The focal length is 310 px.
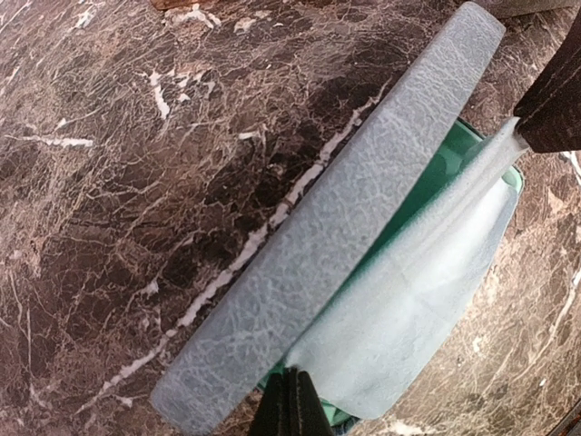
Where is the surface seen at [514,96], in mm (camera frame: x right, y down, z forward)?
(147, -78, 150)

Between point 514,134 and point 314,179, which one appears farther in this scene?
point 314,179

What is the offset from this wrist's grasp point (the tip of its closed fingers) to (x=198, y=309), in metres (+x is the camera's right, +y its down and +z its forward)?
(-0.044, -0.009, 0.055)

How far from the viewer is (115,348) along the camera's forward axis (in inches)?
5.79

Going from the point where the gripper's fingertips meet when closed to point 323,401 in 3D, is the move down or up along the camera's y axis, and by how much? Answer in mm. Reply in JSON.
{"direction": "down", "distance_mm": 24}

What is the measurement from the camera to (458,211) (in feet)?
0.341

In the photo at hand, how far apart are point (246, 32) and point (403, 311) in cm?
18.1

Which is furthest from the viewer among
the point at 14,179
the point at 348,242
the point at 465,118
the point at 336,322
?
the point at 14,179

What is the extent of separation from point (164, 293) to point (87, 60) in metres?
0.185

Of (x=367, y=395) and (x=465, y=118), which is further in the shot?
(x=465, y=118)

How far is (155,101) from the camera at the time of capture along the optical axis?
170mm

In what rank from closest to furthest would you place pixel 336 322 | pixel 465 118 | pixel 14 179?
1. pixel 336 322
2. pixel 465 118
3. pixel 14 179

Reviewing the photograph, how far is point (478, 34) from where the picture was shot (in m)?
0.070

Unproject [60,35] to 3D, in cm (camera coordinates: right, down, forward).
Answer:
(-20.0, -16.5, 19.6)

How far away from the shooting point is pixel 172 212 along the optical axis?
0.157m

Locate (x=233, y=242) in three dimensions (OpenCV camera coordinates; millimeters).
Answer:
(-24, 11, 151)

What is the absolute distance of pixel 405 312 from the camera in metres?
0.120

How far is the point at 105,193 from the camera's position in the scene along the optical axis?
16.3 cm

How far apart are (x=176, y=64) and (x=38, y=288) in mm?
172

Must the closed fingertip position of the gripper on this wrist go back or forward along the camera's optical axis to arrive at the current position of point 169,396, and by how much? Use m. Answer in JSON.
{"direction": "back", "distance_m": 0.032}

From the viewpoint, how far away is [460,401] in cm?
12.6

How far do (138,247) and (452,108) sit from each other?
0.155m

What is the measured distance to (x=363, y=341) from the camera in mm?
118

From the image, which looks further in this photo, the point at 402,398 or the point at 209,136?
the point at 209,136

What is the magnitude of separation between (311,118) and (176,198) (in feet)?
0.271

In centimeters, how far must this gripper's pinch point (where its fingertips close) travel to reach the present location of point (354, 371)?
3.9

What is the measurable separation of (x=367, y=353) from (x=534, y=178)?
140 mm
